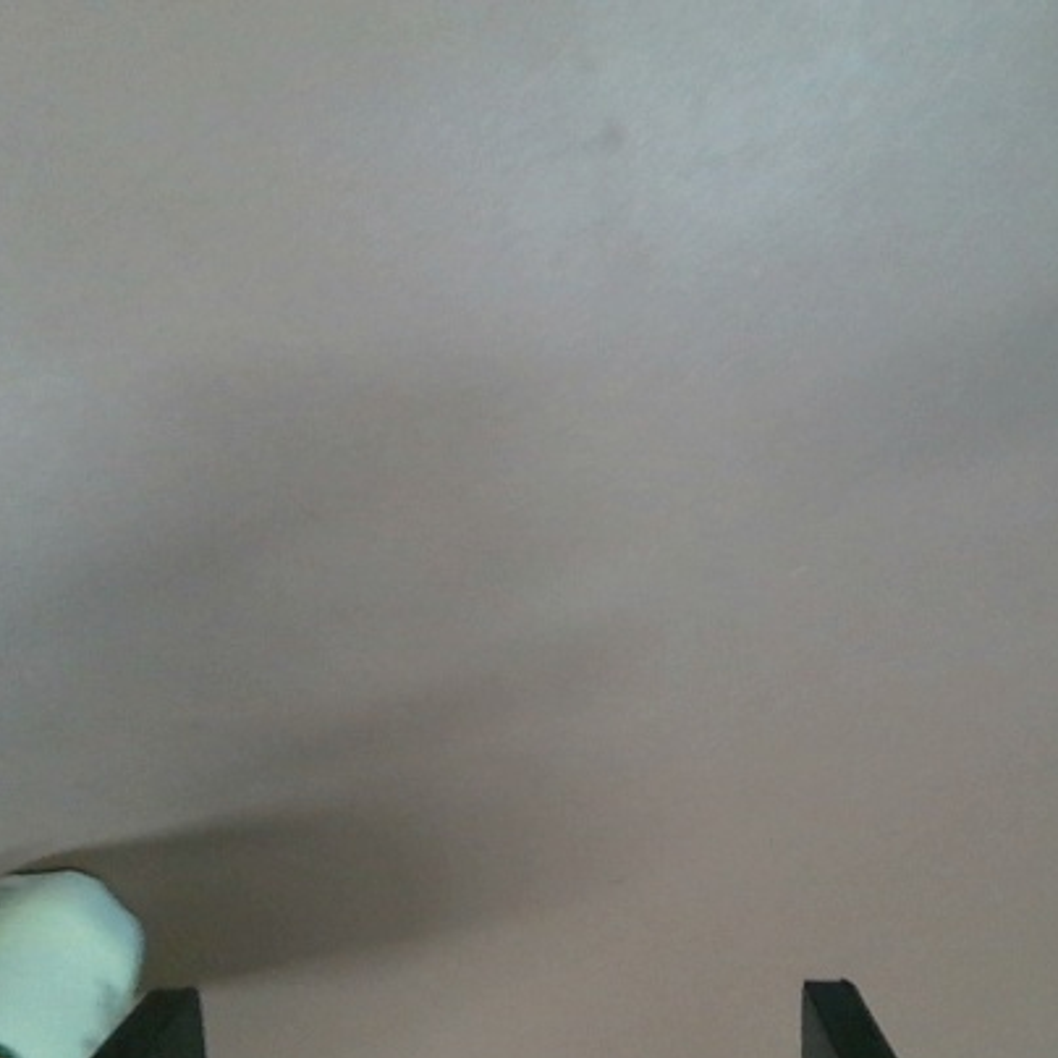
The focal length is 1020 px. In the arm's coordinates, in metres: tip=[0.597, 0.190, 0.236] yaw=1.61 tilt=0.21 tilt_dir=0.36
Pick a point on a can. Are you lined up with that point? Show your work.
Can: at (17, 993)
Spot straight below the gripper: (495, 593)
Offset right in the image ≈ -0.167 m
Offset up in the image ≈ -0.114 m
Image right, in the arm's axes = (cos(yaw), sin(yaw)) = (cos(1.61), sin(1.61)) = (-0.039, 0.999)
Image up, in the arm's axes = (-sin(yaw), cos(yaw)) = (-0.999, -0.039)
Move = offset right · image right + offset up · image up = -0.167 · (-0.039, 0.999) + (-0.114) · (-0.999, -0.039) = (0.120, -0.162) m
Goal = tip + move = (0.597, 0.190) + (0.120, -0.162) = (0.717, 0.028) m
Length of the move = √(0.120² + (-0.162)²) = 0.202 m
Lined up (within 0.02 m)? 0.202 ≥ 0.02, so no
